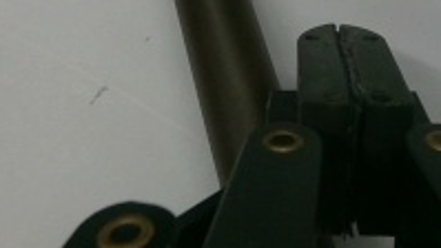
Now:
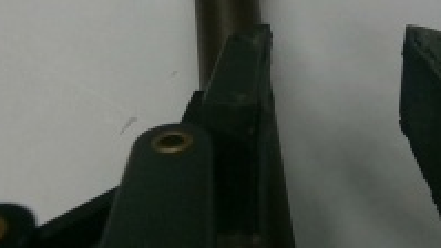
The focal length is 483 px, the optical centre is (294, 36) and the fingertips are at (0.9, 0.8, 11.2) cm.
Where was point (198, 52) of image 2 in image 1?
[178, 18]
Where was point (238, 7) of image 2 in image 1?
out of view
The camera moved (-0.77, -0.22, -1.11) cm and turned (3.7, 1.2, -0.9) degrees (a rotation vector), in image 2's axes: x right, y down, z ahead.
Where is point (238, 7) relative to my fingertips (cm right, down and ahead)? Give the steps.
Same point in image 1: out of view, so can't triangulate
Estimated depth ≈ 14.3 cm
Right of the camera = (x - centre x) · depth / focal length = (238 - 294) · 14.3 / 483 = -1.7 cm
Down from the camera = (y - centre y) · depth / focal length = (7 - 36) · 14.3 / 483 = -0.9 cm
Offset = (right, down, depth) - fingertips = (-1.7, -0.9, 14.3) - (0.9, 0.8, 11.2) = (-2.6, -1.7, 3.1) cm
If I closed now, would that point be between the fingertips? no
